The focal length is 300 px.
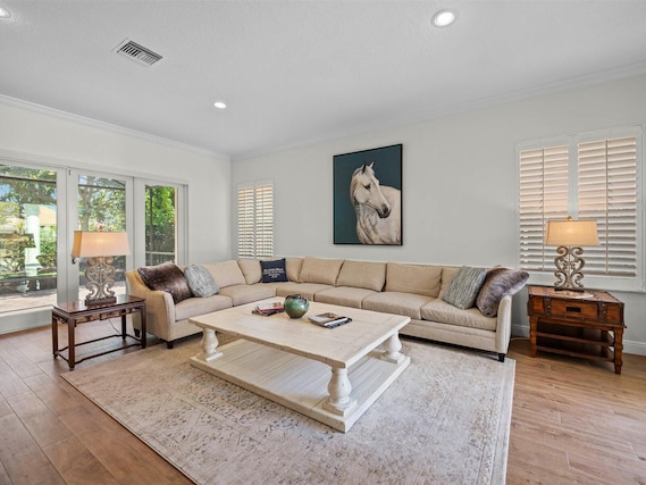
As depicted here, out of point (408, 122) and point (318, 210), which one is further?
point (318, 210)

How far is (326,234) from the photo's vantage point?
16.4 feet

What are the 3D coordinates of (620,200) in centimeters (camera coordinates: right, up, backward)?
(293, 41, -284)

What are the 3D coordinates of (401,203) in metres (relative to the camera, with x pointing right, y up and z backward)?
(1.11, 0.54, -4.19)

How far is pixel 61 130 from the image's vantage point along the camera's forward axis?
4102 millimetres

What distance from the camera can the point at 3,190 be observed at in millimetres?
3794

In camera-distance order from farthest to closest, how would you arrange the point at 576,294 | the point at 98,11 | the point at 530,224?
the point at 530,224 → the point at 576,294 → the point at 98,11

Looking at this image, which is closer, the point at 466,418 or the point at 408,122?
the point at 466,418

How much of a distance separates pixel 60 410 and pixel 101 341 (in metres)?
1.48

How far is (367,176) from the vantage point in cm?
447

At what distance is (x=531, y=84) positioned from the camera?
124 inches

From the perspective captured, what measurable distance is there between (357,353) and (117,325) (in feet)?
11.9

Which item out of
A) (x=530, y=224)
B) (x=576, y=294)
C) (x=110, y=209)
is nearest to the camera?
(x=576, y=294)

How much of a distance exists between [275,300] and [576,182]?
3433 millimetres

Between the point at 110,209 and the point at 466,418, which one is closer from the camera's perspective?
the point at 466,418

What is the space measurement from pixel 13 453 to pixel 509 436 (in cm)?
281

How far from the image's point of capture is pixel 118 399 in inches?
88.1

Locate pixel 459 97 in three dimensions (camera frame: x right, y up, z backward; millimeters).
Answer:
(1613, 1712, -3479)

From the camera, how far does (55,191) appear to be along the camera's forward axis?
4.12m

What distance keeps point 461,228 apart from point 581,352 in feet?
5.61

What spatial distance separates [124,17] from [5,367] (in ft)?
10.3

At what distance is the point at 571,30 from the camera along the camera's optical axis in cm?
231

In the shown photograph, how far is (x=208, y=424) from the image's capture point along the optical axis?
1.92 m
